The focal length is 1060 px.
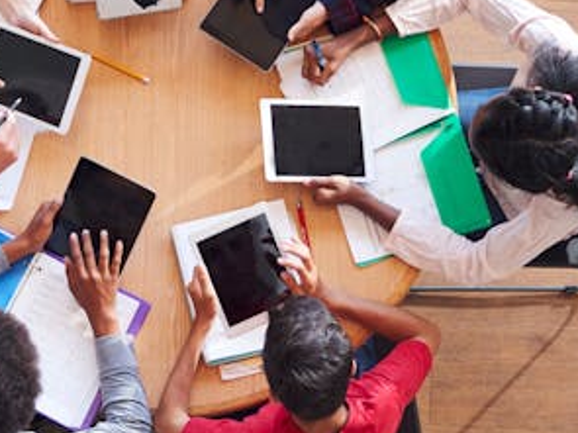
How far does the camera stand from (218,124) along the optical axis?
7.23 feet

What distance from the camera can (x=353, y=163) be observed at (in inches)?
86.5

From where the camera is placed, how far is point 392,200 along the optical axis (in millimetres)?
2233

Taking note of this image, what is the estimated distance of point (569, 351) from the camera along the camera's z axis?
313 cm

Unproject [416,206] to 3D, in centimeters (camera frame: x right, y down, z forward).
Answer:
(26, -2, 223)

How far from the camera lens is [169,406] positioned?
6.79ft

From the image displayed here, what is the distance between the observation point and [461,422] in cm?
307

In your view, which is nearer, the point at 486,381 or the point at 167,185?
the point at 167,185

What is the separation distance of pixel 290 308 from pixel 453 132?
0.56 m

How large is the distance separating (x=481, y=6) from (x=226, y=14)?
0.57 meters

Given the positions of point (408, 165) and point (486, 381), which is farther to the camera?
point (486, 381)

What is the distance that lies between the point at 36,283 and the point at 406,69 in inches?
35.2

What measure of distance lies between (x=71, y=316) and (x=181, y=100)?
0.50 metres

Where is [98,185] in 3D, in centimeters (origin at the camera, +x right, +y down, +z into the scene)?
(-38, -6, 212)

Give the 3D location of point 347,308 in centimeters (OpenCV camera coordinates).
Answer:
(11, 18, 217)

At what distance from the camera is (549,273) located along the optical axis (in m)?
3.13

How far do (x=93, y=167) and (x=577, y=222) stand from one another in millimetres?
971

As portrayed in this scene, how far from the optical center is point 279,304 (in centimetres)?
214

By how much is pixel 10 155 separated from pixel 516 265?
3.45 feet

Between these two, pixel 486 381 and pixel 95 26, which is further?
pixel 486 381

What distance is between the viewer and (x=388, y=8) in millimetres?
2277
